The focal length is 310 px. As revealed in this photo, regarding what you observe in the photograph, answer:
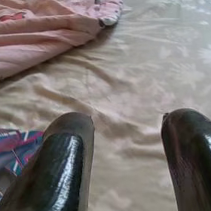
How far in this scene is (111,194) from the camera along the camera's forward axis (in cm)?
36.3

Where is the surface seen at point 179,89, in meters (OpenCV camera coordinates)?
(0.135, -0.029, 0.548)

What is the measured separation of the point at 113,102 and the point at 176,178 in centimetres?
42.0

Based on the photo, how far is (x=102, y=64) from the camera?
595 mm

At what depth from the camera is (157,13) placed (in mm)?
806

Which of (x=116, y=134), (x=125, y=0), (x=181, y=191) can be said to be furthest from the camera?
(x=125, y=0)

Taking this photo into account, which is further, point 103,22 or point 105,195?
point 103,22

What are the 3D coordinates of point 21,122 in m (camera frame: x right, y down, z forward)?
(-0.126, 0.026, 0.453)

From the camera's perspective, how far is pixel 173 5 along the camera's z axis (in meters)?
0.85

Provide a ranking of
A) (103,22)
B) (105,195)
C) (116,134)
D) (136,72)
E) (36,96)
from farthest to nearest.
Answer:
(103,22)
(136,72)
(36,96)
(116,134)
(105,195)

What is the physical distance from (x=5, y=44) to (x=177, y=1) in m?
0.54

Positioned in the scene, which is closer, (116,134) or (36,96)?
(116,134)

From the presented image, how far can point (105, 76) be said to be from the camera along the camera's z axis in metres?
0.56

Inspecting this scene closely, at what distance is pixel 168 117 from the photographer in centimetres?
9.7

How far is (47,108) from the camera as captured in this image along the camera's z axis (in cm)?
48.0

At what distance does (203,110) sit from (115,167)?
0.656ft

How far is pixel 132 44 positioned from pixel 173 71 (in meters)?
0.13

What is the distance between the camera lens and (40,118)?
46.2cm

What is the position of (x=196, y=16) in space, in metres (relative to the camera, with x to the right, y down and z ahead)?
(0.244, -0.237, 0.807)

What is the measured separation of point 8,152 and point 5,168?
0.089ft

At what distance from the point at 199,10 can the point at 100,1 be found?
0.906 ft

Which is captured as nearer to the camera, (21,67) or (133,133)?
(133,133)

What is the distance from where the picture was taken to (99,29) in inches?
25.96
